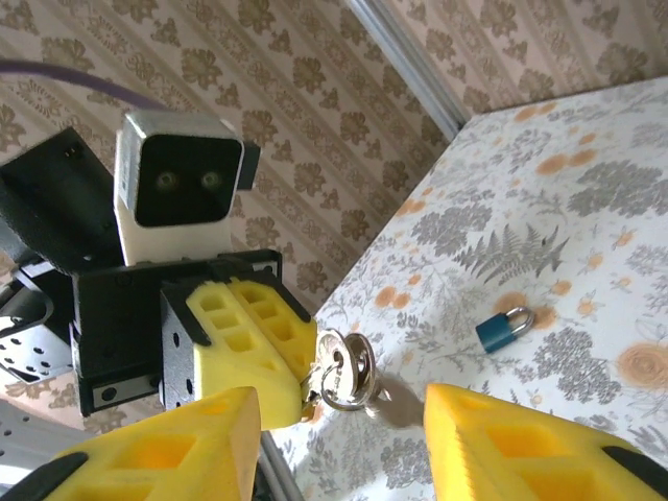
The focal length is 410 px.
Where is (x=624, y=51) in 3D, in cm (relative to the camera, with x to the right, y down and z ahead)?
(39.8, -27.4, 55.7)

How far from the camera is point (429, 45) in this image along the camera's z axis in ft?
2.604

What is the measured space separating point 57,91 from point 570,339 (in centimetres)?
75.6

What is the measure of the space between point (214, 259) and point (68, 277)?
11.9 centimetres

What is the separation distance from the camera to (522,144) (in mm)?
654

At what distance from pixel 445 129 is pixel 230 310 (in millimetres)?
858

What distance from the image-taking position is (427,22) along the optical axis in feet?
2.469

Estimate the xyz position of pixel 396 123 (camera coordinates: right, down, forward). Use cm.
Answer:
(12.6, -26.9, 86.6)

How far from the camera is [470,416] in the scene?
0.073m

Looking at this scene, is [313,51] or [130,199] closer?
[130,199]

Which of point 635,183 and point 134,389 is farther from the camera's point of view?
point 635,183

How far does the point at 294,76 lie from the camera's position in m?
0.762

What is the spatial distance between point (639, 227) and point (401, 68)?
581mm

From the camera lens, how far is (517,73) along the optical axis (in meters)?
0.708

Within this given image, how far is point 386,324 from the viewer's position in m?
0.595

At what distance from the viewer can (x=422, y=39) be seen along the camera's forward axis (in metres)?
0.793

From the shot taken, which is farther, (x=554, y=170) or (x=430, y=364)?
(x=554, y=170)

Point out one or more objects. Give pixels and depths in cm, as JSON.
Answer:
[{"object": "blue padlock", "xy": [504, 326], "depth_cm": 43.2}, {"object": "flowered table", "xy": [585, 209], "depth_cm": 47.8}]
